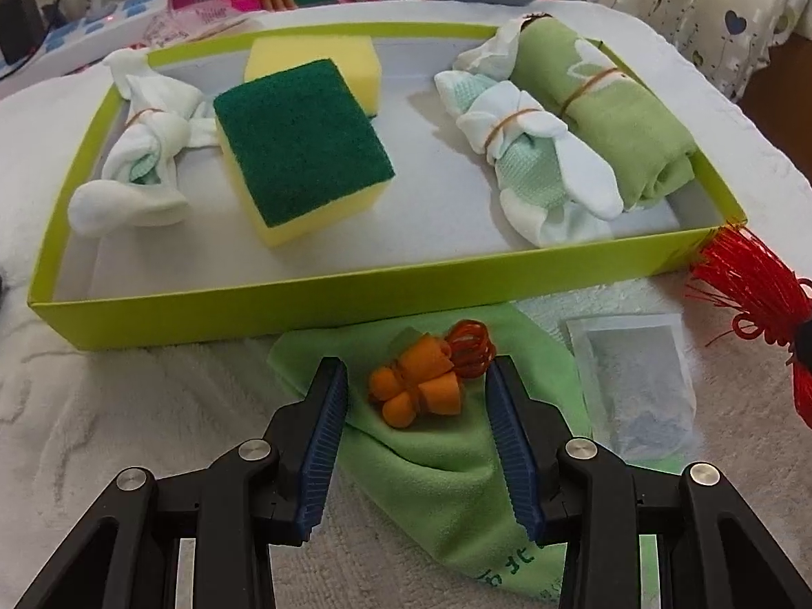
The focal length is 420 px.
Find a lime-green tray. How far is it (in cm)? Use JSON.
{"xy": [233, 311], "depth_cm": 11.3}
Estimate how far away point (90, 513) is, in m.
0.050
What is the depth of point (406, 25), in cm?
20.0
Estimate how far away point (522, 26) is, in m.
0.183
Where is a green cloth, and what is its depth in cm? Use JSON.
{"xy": [623, 121], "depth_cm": 16.1}
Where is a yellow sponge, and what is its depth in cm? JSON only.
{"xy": [271, 53], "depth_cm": 17.4}
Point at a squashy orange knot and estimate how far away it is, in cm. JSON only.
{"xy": [424, 376], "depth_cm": 11.3}
